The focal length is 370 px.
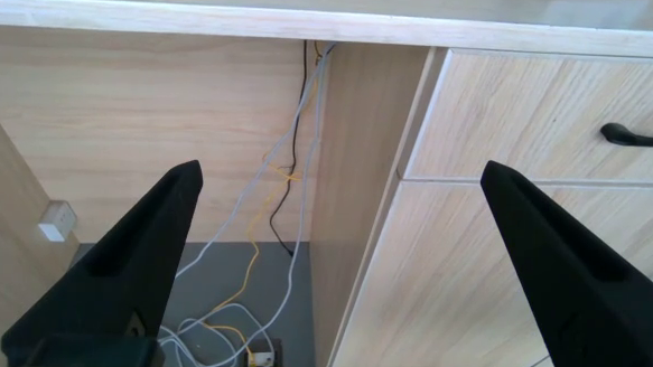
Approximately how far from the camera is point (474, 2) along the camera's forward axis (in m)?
0.266

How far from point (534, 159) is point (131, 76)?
75.3 centimetres

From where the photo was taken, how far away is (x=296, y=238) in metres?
1.190

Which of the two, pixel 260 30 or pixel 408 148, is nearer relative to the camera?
pixel 260 30

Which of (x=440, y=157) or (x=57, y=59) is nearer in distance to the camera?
(x=440, y=157)

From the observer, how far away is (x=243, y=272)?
1105mm

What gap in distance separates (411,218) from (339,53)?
0.360 meters

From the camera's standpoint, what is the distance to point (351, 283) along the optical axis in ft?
1.715

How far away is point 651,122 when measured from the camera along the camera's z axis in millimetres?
335

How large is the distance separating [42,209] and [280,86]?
723 mm

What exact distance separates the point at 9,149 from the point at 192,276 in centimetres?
55.1

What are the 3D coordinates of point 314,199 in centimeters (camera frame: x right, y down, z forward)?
(-3.7, 5.0, 103.9)

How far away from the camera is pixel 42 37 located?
0.697 m

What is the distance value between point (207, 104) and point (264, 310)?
59.1 centimetres

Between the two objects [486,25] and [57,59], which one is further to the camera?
[57,59]

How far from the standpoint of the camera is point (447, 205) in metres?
0.395

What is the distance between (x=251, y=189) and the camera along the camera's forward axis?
101.9 cm

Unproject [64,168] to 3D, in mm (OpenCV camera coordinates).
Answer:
(-671, -38, 925)

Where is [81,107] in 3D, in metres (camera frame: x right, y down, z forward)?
(-0.544, -0.167, 0.804)

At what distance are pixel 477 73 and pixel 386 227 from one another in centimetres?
19.3

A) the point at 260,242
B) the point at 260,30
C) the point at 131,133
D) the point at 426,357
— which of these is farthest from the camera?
the point at 260,242

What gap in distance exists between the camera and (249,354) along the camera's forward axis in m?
0.963

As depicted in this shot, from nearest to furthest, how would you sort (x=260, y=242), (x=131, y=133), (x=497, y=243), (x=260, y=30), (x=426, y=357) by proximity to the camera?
(x=260, y=30) → (x=497, y=243) → (x=426, y=357) → (x=131, y=133) → (x=260, y=242)
